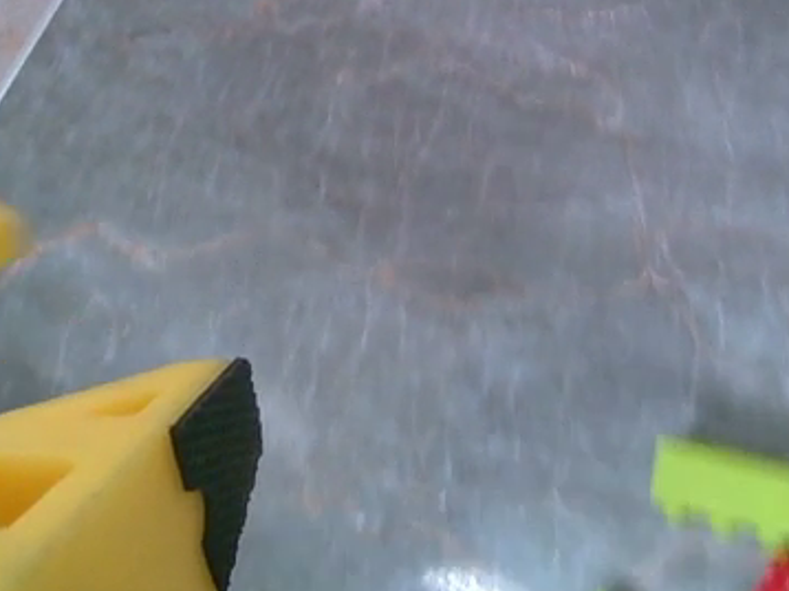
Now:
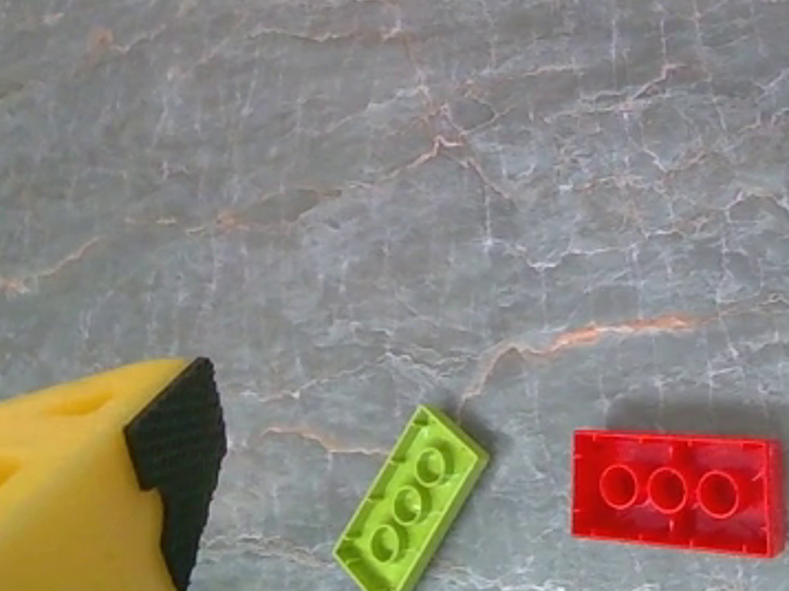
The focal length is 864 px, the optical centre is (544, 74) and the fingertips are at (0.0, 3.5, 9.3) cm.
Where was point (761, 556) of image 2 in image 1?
out of view
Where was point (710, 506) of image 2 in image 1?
out of view
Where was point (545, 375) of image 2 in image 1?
[731, 585]
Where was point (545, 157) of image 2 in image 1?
[773, 339]
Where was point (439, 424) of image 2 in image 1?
out of view
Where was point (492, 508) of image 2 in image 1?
out of view
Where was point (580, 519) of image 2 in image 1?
out of view
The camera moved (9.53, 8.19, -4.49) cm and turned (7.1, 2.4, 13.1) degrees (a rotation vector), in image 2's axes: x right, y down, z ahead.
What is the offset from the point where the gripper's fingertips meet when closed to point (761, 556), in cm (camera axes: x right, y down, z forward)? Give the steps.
In image 1: out of view, so can't triangulate
Estimated depth ≈ 25.4 cm
Right of the camera = (x - centre x) × depth / focal length = (761 - 544) × 25.4 / 864 = 6.4 cm
Down from the camera = (y - centre y) × depth / focal length = (556 - 74) × 25.4 / 864 = 14.2 cm
From the fingertips = (right, down, depth) - fingertips = (6.4, 14.2, 25.4) - (0.0, 3.5, 9.3) = (6.4, 10.7, 16.1) cm
Between the fingers? no
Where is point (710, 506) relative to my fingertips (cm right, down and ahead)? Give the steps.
In image 1: out of view, so can't triangulate
Estimated depth ≈ 26.0 cm
Right of the camera = (x - centre x) × depth / focal length = (710 - 544) × 26.0 / 864 = 5.0 cm
Down from the camera = (y - centre y) × depth / focal length = (506 - 74) × 26.0 / 864 = 13.0 cm
From the fingertips = (right, down, depth) - fingertips = (5.0, 13.0, 26.0) - (0.0, 3.5, 9.3) = (5.0, 9.5, 16.7) cm
Between the fingers? no
